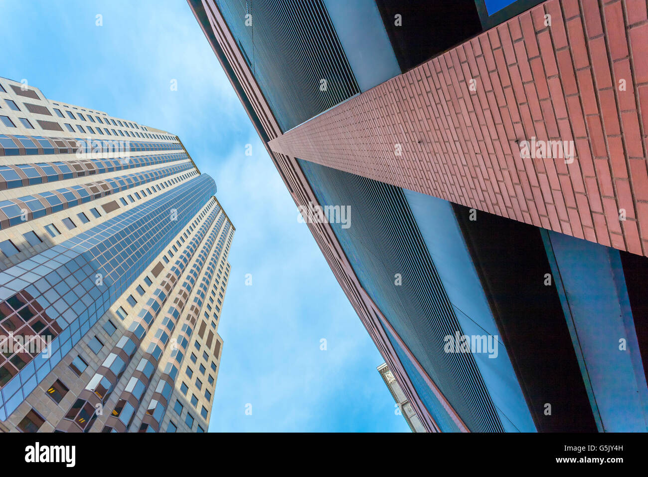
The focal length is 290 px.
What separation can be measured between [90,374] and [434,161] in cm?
3439

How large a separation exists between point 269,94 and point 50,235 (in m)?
26.7

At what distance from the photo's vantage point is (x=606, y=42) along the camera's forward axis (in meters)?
2.23

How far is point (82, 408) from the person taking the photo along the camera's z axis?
78.2ft

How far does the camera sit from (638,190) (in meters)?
2.31

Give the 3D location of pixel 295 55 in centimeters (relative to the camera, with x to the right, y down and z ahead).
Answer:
(-159, -1030, 1645)

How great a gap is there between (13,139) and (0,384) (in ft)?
83.1

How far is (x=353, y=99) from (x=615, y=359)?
8.50 meters

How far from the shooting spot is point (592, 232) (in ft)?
9.35

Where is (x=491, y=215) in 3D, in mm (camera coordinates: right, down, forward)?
(3690, -511, 6441)

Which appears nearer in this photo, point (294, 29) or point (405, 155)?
point (405, 155)

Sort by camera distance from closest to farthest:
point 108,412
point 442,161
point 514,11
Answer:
point 514,11, point 442,161, point 108,412

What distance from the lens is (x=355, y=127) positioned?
9.12 m

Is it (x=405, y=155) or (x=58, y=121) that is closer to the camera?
(x=405, y=155)

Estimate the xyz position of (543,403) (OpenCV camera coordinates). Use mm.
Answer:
(5947, 4475, 7906)

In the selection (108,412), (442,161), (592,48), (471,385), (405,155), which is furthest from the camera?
(108,412)

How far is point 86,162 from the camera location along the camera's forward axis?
4088cm

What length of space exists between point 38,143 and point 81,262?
16.9 meters

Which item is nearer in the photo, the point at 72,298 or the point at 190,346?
the point at 72,298

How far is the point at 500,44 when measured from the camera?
3.22 meters

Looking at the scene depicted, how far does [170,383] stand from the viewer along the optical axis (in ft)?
111

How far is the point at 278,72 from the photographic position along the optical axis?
20.4 m

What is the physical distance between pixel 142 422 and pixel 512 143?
36.8 meters
